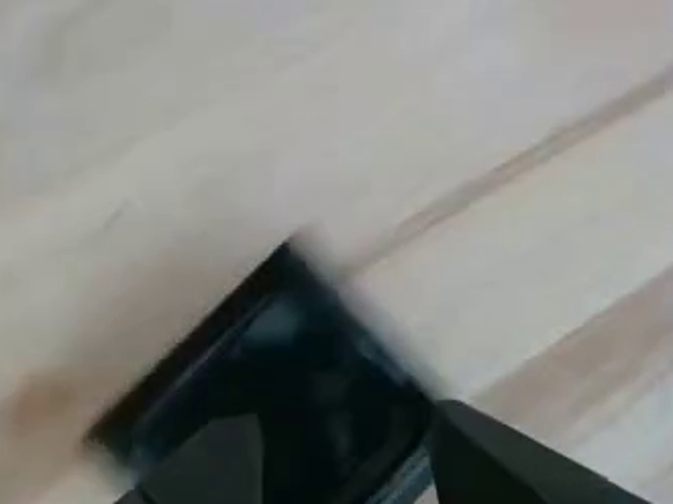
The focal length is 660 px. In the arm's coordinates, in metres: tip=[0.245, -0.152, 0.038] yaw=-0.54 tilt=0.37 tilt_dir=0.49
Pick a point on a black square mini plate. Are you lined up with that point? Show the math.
Black square mini plate: at (304, 376)
Spot straight below the gripper: (301, 397)
Offset right in the picture ≈ 0.001 m
Offset up in the picture ≈ 0.004 m
Picture right, in the arm's axes = (cos(yaw), sin(yaw)) = (cos(-0.54), sin(-0.54)) = (0.858, -0.514)
Picture up, in the arm's axes = (-sin(yaw), cos(yaw)) = (0.514, 0.858)
Move = offset right · picture right + offset up · picture up = 0.001 · (0.858, -0.514) + 0.004 · (0.514, 0.858) = (0.003, 0.003) m
New position = tip + move = (0.245, -0.152) + (0.003, 0.003) = (0.248, -0.149) m
Length of the move = √(0.003² + 0.003²) = 0.004 m
Lined up (within 0.02 m)? 0.004 < 0.02, so yes
